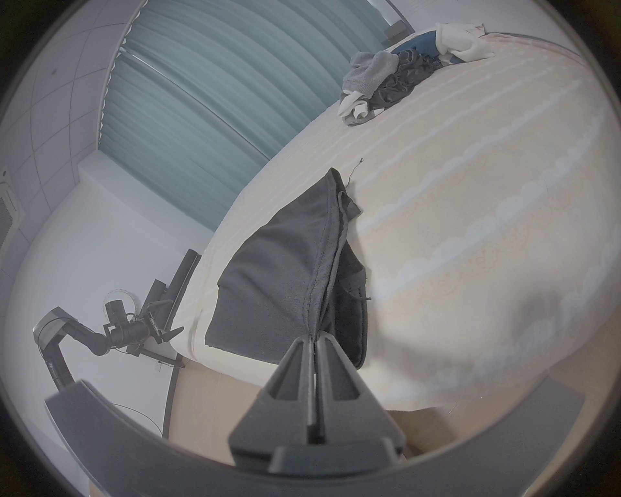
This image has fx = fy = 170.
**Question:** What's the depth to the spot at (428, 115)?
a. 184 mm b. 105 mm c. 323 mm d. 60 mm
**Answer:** a.

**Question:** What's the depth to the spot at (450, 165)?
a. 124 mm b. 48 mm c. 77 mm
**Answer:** a.

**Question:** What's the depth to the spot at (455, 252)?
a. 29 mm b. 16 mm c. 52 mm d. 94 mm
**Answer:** d.

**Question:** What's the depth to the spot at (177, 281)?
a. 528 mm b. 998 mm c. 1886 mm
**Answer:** c.

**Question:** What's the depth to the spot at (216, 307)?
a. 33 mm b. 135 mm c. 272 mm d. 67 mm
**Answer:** c.

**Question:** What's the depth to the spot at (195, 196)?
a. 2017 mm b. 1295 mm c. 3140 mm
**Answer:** a.

